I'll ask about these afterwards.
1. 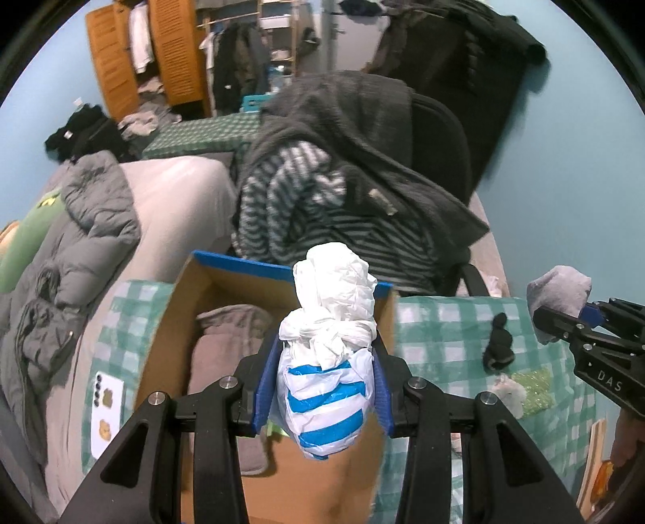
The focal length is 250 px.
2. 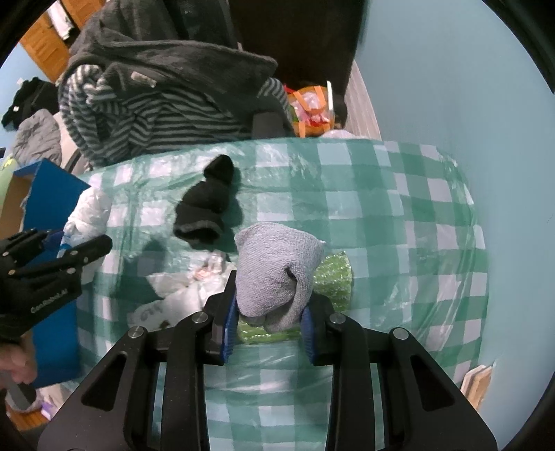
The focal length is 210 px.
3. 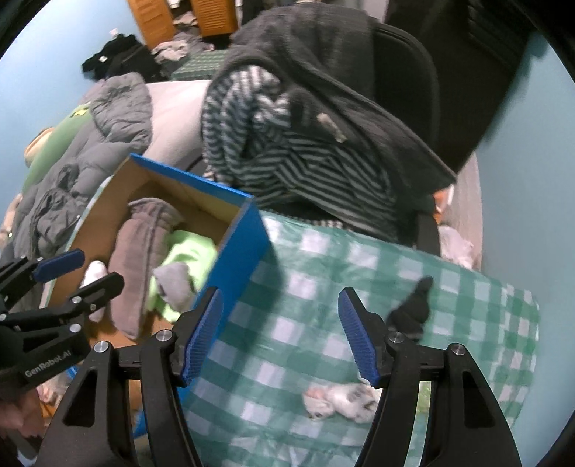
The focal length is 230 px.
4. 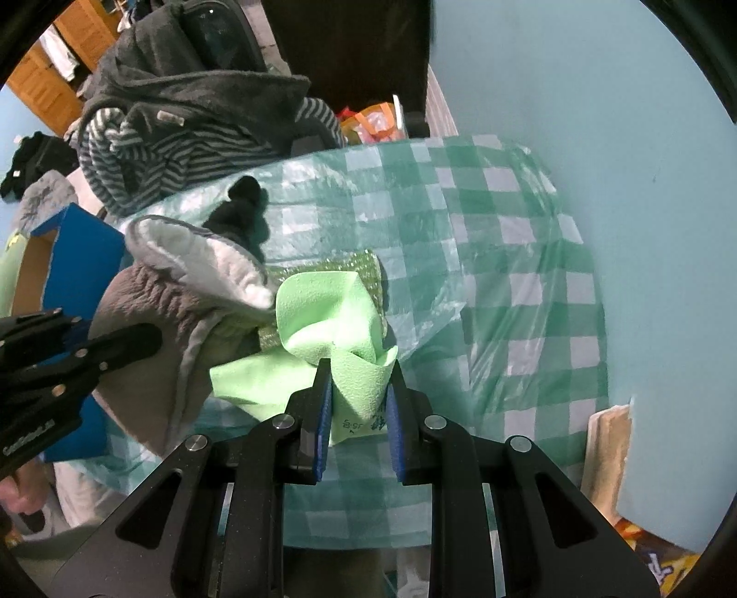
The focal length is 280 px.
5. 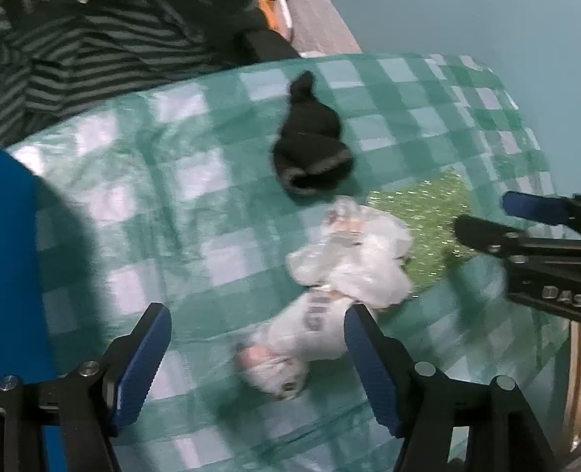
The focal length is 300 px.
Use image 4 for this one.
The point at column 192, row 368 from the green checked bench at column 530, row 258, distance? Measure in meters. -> 0.28
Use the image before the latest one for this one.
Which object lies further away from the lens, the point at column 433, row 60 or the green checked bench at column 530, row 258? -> point at column 433, row 60
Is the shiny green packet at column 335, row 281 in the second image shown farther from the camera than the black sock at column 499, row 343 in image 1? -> no
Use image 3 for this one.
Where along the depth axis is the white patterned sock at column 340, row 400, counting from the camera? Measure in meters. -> 0.19
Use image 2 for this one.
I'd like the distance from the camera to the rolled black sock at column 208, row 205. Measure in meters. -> 0.18
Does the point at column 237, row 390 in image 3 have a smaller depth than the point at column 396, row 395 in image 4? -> no
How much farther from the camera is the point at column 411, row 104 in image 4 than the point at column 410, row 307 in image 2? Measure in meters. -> 0.72
